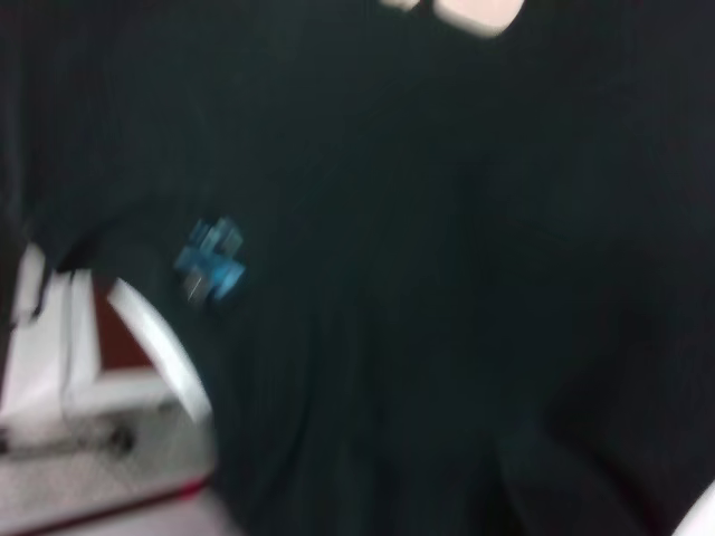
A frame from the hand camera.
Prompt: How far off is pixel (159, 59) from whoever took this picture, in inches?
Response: 14.4 inches.

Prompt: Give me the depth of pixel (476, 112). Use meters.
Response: 0.279 meters.

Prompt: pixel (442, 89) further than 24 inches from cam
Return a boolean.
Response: False

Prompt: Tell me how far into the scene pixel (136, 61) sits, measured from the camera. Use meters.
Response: 0.373 meters.

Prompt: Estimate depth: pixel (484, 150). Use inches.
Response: 10.9 inches.

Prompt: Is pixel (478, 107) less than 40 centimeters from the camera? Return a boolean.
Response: True

